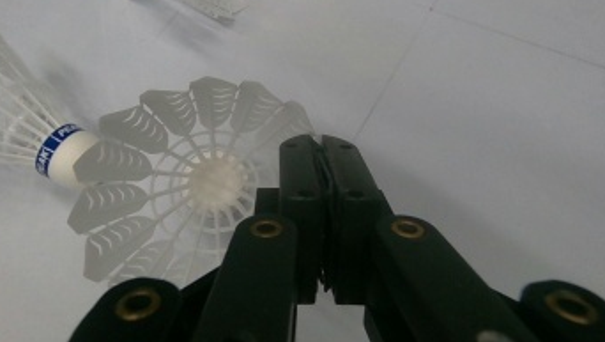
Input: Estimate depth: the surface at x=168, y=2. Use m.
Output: Approximately 0.207 metres
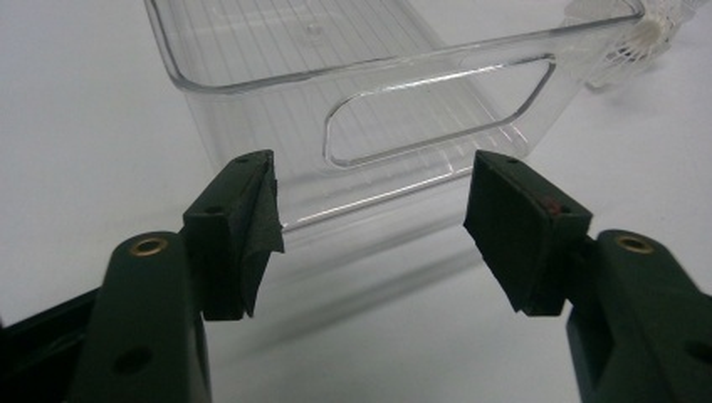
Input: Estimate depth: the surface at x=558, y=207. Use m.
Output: Approximately 0.078 metres
